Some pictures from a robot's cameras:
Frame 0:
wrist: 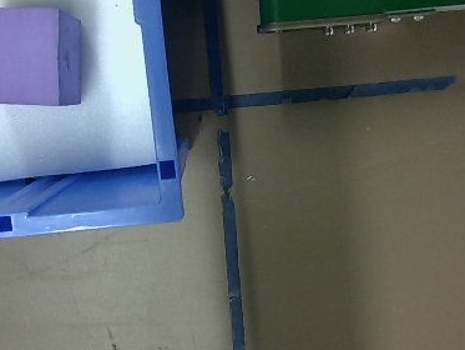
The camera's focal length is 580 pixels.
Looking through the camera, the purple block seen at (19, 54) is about 34.9 centimetres away.
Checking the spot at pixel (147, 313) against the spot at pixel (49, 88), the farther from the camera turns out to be the spot at pixel (147, 313).
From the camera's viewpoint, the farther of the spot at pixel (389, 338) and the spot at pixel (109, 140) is the spot at pixel (389, 338).
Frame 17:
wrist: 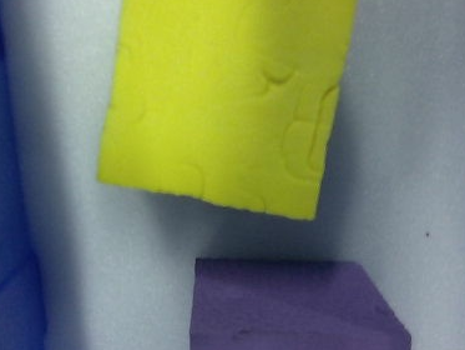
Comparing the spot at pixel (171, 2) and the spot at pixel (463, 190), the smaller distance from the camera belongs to the spot at pixel (171, 2).
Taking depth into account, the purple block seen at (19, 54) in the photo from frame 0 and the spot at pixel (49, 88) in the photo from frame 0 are 2.7 centimetres apart.
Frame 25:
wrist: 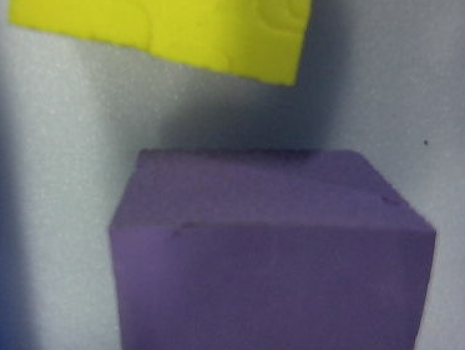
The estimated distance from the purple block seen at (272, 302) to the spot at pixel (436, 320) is 12.5 centimetres.
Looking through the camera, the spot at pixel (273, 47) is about 12.0 centimetres away.
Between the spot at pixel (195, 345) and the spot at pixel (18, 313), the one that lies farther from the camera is the spot at pixel (18, 313).
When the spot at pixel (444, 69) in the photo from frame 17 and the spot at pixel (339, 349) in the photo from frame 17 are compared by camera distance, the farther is the spot at pixel (444, 69) in the photo from frame 17.
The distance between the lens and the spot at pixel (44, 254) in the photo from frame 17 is 21.6 centimetres.
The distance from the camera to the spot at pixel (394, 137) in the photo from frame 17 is 21.3 centimetres.
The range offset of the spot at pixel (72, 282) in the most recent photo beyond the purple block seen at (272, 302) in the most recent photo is 9.2 centimetres.
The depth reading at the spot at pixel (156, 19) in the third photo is 11.8 centimetres.
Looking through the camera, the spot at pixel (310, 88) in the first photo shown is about 45.1 centimetres away.
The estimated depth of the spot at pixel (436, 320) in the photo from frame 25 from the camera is 20.8 centimetres.
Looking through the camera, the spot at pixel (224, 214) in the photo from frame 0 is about 46.4 centimetres away.
